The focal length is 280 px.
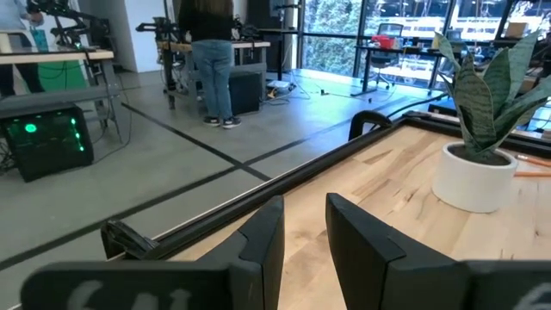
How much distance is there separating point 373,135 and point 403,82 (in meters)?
4.50

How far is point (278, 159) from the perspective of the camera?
256.9 cm

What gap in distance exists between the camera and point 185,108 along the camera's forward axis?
4.04 metres

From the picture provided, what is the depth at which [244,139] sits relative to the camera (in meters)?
3.00

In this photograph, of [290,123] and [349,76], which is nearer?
[290,123]

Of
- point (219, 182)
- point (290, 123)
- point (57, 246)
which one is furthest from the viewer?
point (290, 123)

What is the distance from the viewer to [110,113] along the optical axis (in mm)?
3059

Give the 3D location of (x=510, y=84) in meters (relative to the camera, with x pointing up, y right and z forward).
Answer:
(0.096, 0.304, 0.363)

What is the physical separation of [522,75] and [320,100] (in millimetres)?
4252

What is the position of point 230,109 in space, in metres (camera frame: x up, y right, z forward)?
(0.573, -0.569, 3.313)

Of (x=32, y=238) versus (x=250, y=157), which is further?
(x=250, y=157)

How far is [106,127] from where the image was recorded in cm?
316.9

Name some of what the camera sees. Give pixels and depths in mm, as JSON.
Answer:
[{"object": "potted plant", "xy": [473, 172], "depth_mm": 388}]

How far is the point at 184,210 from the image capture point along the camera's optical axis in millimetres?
1830

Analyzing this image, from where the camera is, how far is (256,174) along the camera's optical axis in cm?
229.6

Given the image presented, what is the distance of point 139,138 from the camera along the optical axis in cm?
295.7

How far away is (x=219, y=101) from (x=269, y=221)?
3213mm

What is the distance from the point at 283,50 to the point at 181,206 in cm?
417.1
